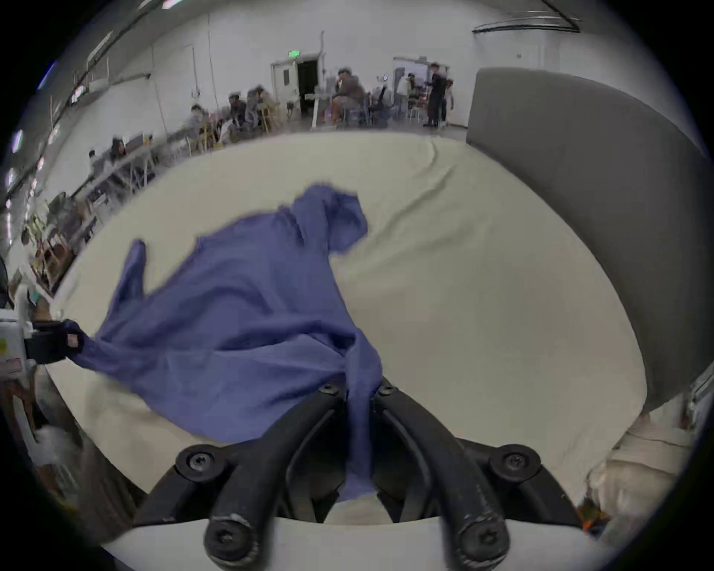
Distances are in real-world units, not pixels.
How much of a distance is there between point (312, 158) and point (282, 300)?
57.3 cm

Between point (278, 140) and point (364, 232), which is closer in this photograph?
point (364, 232)

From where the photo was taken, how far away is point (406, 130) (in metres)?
3.641

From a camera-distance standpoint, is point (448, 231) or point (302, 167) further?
point (302, 167)

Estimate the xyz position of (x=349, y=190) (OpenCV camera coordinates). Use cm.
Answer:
(-1.5, -20.8, 43.4)

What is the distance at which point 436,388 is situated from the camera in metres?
0.181

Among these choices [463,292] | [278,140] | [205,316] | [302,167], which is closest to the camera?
[205,316]

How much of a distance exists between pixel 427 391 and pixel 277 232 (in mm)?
294

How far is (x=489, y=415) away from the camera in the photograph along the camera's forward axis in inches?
6.16

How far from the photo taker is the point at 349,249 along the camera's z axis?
12.02 inches

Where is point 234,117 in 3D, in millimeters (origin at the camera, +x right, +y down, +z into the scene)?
(-2450, -3387, 2873)

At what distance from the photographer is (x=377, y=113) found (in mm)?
3490

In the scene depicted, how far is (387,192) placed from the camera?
429 mm

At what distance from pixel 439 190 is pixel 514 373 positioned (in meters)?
0.423

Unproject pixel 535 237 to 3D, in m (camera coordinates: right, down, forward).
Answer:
(0.393, -0.106, 0.349)

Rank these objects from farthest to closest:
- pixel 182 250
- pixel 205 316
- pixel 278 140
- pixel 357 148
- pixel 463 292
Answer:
1. pixel 278 140
2. pixel 357 148
3. pixel 182 250
4. pixel 463 292
5. pixel 205 316

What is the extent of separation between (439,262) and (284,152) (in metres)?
0.751

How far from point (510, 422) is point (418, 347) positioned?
0.435ft

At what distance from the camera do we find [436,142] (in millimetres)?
842

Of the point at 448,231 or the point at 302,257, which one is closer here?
the point at 302,257

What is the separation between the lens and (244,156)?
2.371 feet

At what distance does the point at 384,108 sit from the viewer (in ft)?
11.586

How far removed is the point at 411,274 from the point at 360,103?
4.202 metres
